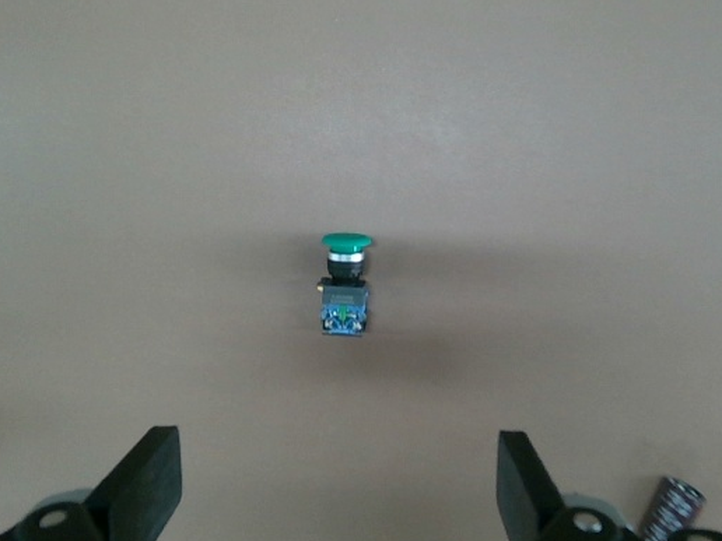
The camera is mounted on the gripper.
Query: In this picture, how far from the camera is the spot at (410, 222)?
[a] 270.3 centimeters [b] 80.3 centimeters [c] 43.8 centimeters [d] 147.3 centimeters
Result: c
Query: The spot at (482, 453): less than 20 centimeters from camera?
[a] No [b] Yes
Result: a
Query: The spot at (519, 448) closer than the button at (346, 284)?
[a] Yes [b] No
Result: a
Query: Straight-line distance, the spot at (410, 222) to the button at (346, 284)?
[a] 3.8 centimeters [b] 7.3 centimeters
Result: b
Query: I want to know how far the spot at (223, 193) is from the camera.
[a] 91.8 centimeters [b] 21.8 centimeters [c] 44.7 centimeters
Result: c
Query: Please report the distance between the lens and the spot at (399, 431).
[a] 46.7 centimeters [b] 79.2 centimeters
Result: a
